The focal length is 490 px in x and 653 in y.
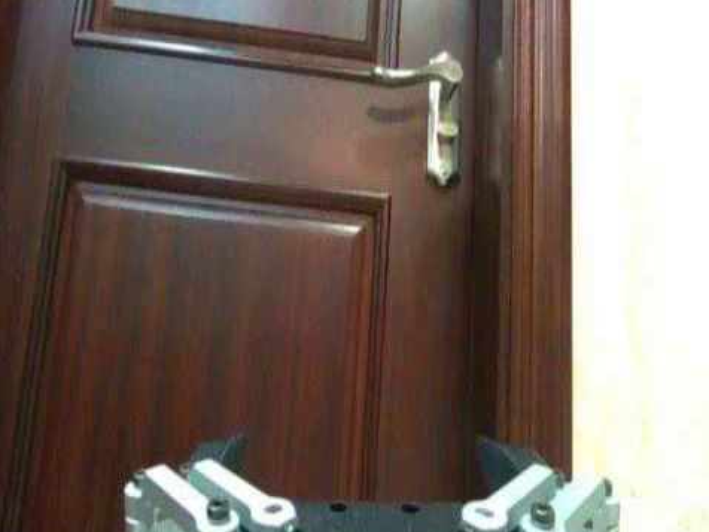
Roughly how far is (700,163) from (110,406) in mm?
712

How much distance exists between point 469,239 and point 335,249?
170 millimetres

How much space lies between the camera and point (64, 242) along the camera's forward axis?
58.2 centimetres

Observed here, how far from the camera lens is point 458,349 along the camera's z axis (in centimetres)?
60.4

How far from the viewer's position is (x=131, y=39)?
0.63 m

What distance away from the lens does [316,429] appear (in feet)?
1.90

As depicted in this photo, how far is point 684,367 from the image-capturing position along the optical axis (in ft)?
1.72

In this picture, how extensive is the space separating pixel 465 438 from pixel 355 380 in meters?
0.14

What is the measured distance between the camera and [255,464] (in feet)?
1.86

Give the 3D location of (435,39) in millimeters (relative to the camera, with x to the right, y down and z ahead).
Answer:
(110, -229, 670)

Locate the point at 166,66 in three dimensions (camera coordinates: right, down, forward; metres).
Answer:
(-0.243, -0.194, 0.629)

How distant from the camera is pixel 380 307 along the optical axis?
1.992 ft

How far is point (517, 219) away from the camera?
1.742ft

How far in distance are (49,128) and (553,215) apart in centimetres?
60.2

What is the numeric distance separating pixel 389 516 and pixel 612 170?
52.5 centimetres

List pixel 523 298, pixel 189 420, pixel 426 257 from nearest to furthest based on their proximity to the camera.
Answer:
pixel 523 298, pixel 189 420, pixel 426 257

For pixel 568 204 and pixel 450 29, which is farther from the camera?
pixel 450 29

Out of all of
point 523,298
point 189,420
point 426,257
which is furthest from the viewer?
point 426,257

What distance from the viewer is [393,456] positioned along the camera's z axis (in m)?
0.58

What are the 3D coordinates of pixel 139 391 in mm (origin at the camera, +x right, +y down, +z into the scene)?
(-255, 111, 567)

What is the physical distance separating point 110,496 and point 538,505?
551mm

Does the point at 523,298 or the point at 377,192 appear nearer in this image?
the point at 523,298
